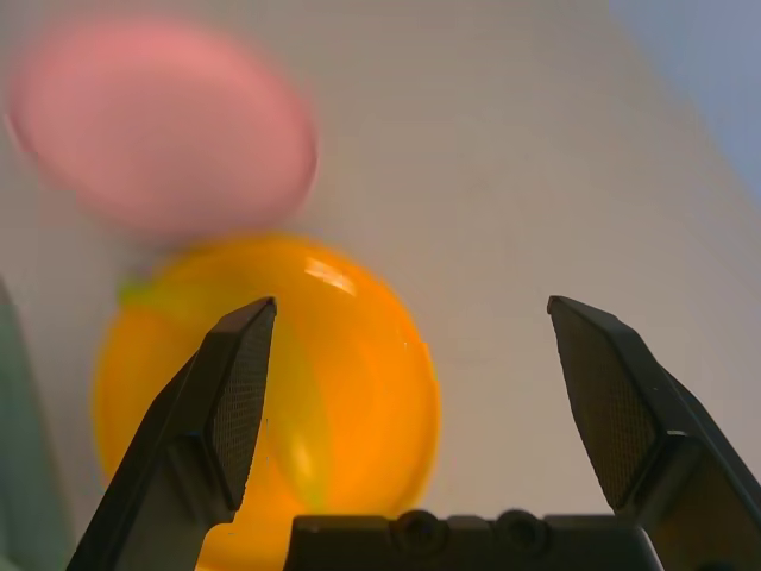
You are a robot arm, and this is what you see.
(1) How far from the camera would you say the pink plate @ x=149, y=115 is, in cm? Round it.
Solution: Approx. 32cm.
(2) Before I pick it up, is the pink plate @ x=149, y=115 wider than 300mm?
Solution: No.
